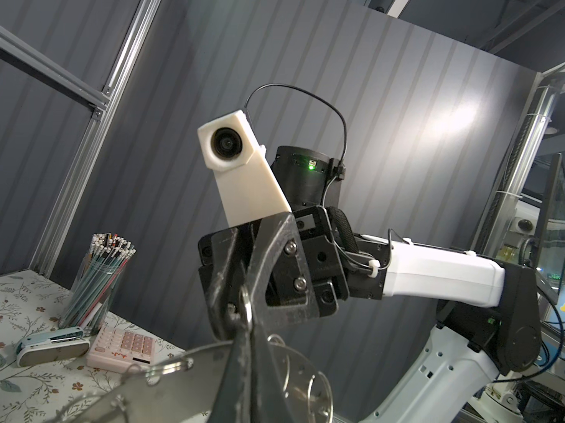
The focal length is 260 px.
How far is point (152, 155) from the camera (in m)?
0.708
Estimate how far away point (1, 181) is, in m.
0.540
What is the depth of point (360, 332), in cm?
64.8
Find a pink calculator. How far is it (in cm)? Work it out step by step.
Position in the image: (119, 348)
Opposite edges: (91, 345), (152, 358)
Apparent size = √((152 - 91)² + (358 - 345)²) = 62 px
True size ≈ 11.6 cm
Depth = focal length × true size / apparent size = 260 × 11.6 / 62 = 48.6 cm
